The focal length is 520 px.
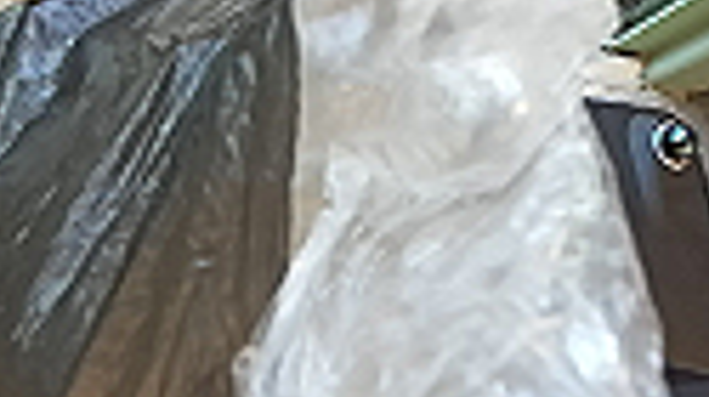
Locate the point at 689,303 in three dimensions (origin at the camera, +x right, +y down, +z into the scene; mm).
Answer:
(362, 114, 554)

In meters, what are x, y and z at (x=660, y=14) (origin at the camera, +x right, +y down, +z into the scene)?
(0.541, -0.325, 0.927)

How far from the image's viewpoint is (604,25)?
16.2 cm

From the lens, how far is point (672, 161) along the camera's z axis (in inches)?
23.43

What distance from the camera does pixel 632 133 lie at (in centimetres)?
59.8

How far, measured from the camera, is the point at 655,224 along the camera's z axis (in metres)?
0.571

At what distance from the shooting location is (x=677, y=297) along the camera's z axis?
550 millimetres

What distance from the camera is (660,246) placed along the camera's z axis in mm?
564

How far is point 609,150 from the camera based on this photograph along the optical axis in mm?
591

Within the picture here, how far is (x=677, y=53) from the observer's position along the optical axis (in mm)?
955

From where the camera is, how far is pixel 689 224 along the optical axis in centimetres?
58.2
